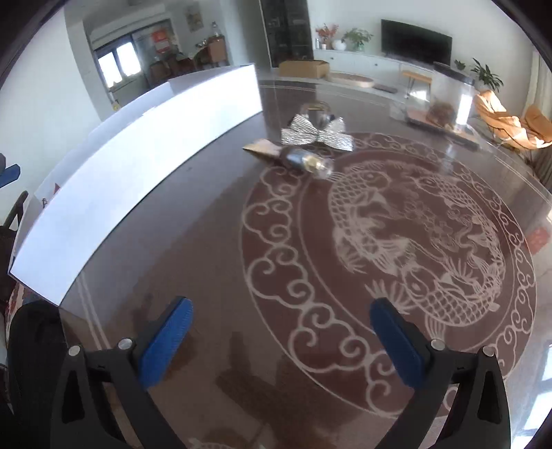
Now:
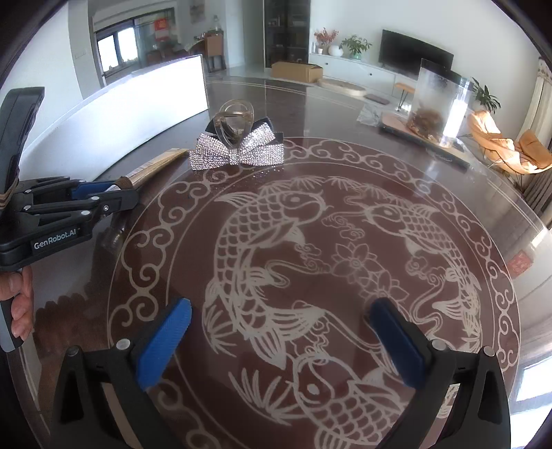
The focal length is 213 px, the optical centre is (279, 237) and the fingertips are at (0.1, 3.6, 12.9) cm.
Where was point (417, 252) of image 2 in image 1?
[452, 205]
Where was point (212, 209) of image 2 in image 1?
[315, 183]
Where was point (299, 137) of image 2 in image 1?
[353, 132]
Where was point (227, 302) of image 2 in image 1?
[351, 240]
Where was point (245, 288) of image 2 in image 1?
[359, 231]
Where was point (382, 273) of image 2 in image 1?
[435, 217]
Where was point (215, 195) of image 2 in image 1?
[312, 174]
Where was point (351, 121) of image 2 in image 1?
[385, 117]
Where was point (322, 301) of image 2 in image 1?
[405, 233]
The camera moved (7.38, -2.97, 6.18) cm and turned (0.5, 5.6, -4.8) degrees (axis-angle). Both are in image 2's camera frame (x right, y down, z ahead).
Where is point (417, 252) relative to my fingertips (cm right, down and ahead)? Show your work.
Same point in image 1: (452, 205)
Lens distortion: too large to triangulate
Estimated depth: about 13.7 cm
Right of the camera: about 10.4 cm
Down from the camera: about 1.1 cm
From the fingertips = (right, down, depth) - fingertips = (10.4, 1.1, 13.7) - (0.1, 3.6, 12.9) = (10.3, -2.5, 0.8) cm
If I closed now, would that point be between the fingertips? no
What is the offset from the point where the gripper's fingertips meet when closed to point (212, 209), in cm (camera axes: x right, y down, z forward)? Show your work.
Same point in image 1: (315, 183)
Lens distortion: small
With the camera's turn undone = (315, 183) rotated by (-0.5, -5.6, 4.8) degrees = (298, 188)
Disparity in x = 298 - 212 = 86 px
Pixels from centre = 298 - 279 = 19 px
Depth = (focal length * move right - pixels from centre * move ahead) / disparity = (213 * 7.38 - 19 * 6.18) / 86 = (1571.94 - 117.42) / 86 = 1454.52 / 86 = 16.9 cm
Right of the camera: about -5.6 cm
Down from the camera: about -2.3 cm
From the fingertips = (right, down, depth) - fingertips = (-5.6, -2.3, 16.9) - (0.1, 3.6, 12.9) = (-5.7, -5.9, 4.0) cm
If I closed now, would that point be between the fingertips? no
